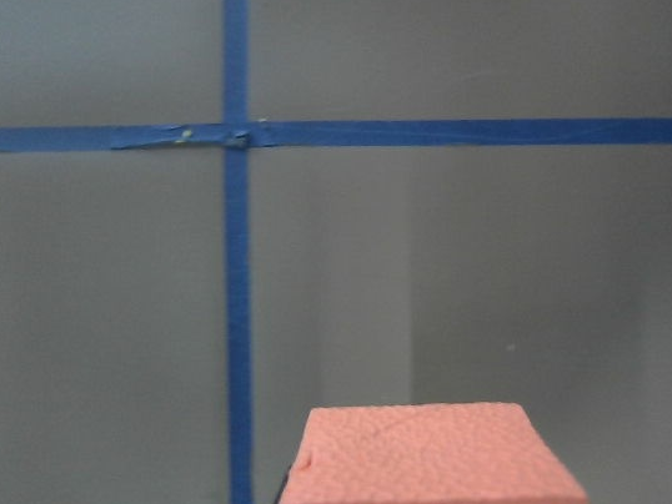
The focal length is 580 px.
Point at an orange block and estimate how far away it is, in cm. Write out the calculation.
Position in the image: (425, 493)
Edges: (284, 492), (583, 492)
Size in the image = 583 - 284 = 299 px
Actual size ≈ 5.9 cm
Distance = focal length · actual size / size in the image = 580 · 5.9 / 299 = 11.4 cm
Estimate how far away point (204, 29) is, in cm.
22.7
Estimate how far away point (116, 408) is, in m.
0.237
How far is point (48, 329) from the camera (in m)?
0.237
